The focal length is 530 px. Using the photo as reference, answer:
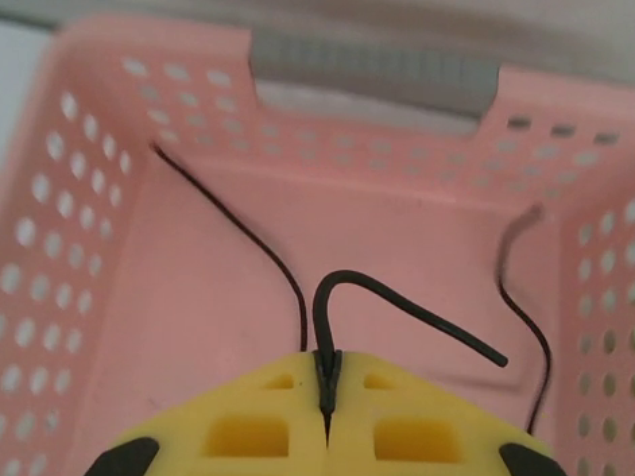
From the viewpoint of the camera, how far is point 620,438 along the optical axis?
169 millimetres

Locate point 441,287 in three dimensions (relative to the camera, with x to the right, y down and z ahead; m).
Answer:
(0.053, 0.021, 0.225)

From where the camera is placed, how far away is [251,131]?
0.213 meters

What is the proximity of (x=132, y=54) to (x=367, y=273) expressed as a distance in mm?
125

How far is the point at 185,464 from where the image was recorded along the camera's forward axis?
0.062 meters

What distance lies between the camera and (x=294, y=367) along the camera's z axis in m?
0.085

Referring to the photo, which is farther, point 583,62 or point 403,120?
point 583,62

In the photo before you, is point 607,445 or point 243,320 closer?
point 607,445

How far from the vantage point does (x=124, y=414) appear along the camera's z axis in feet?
0.699

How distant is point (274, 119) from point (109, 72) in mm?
61

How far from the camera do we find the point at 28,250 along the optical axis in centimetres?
16.8

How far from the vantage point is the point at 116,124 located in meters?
0.201

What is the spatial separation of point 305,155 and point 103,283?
0.098m

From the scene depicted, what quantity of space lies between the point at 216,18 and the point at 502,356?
21.8 cm

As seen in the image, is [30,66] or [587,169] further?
[30,66]

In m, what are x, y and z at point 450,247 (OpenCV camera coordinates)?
(0.058, 0.004, 0.229)

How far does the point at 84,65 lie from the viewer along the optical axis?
174 millimetres
